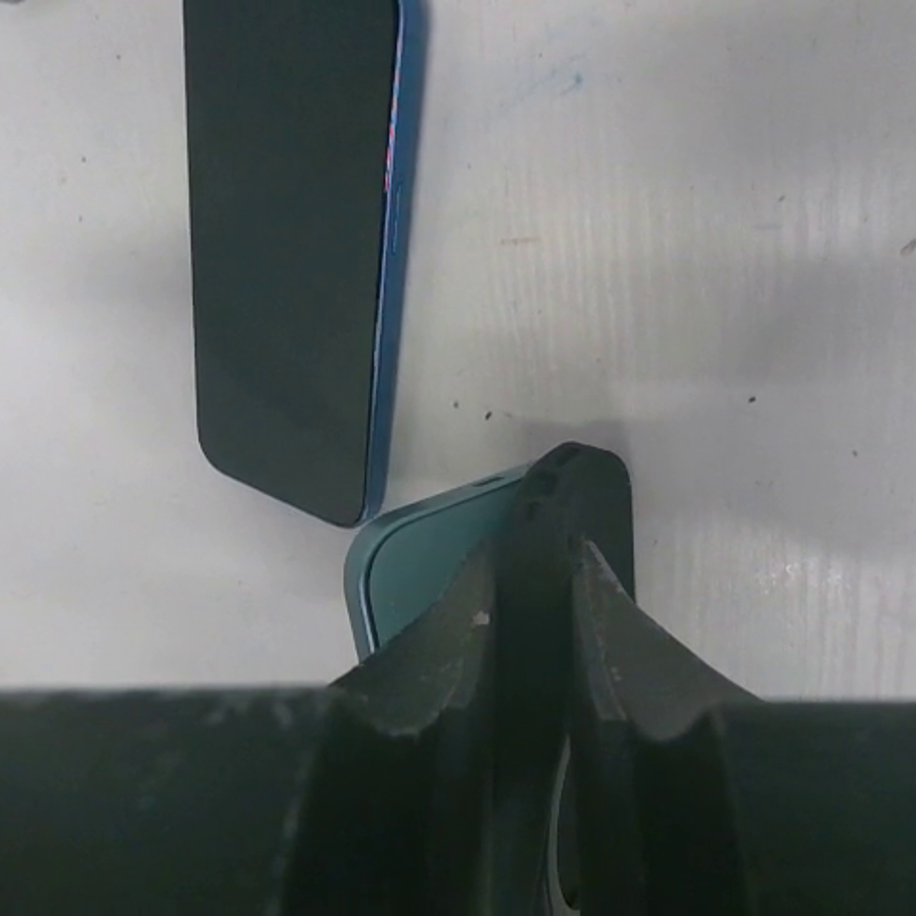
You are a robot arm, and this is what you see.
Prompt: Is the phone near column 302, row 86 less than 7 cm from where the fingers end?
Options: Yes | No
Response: No

